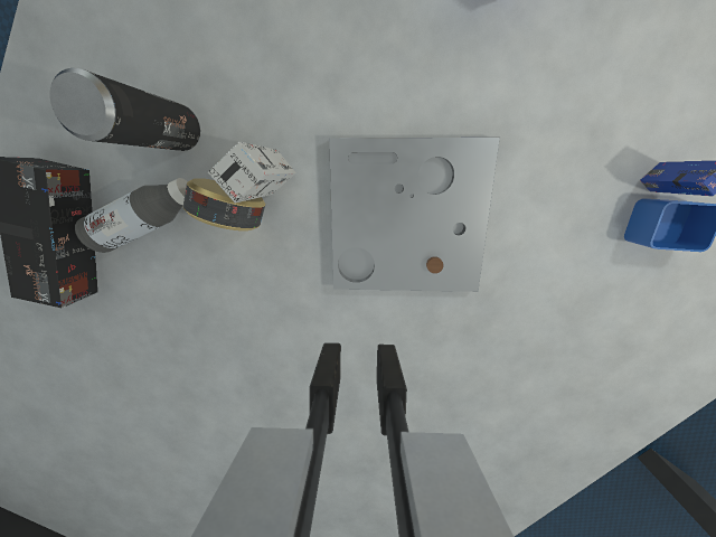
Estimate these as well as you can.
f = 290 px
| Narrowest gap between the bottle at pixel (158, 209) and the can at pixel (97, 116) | 3 centimeters |
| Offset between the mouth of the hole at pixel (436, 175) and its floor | 1 centimeter |
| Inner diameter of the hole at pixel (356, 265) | 5 centimeters |
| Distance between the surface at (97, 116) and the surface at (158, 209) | 13 centimeters |
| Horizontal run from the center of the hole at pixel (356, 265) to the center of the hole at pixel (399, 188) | 11 centimeters |
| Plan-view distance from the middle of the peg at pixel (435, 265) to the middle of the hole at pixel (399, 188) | 11 centimeters |
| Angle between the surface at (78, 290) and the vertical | 0 deg |
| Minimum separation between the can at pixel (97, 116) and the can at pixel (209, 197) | 4 centimeters |
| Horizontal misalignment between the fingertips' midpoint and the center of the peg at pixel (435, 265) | 9 centimeters |
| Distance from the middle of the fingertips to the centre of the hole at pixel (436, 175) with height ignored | 11 centimeters |
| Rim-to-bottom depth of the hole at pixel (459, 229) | 1 centimeter |
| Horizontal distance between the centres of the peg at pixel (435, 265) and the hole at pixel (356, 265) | 10 centimeters |
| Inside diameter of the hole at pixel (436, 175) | 4 centimeters |
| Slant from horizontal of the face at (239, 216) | 45 deg |
